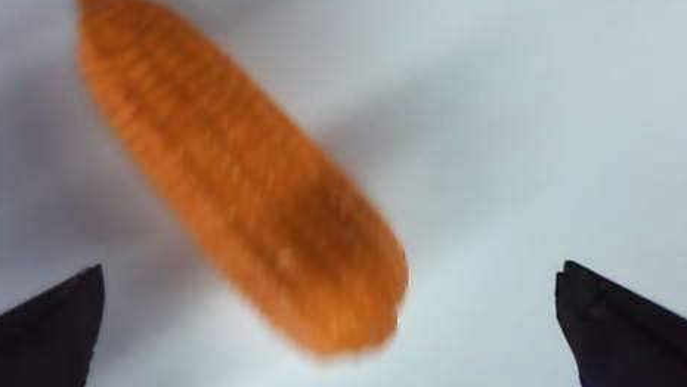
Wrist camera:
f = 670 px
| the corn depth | 184 millimeters. |
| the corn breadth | 43 millimeters. |
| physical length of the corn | 133 millimeters. |
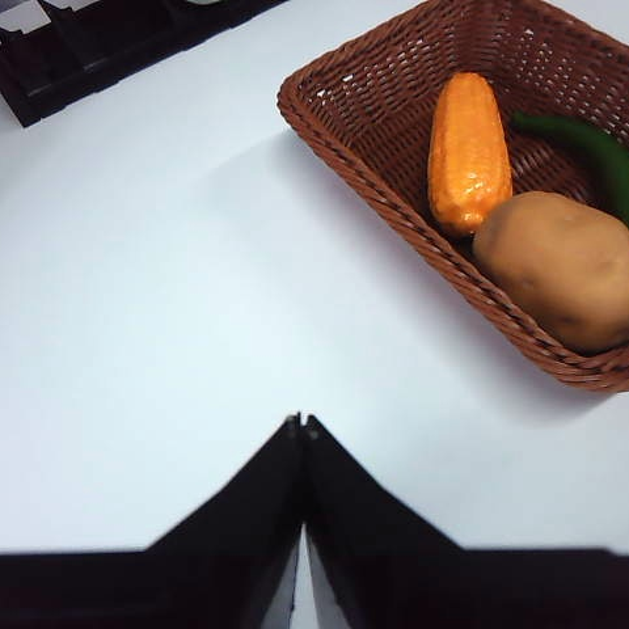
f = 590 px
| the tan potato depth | 286 millimeters. |
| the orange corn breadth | 47 millimeters. |
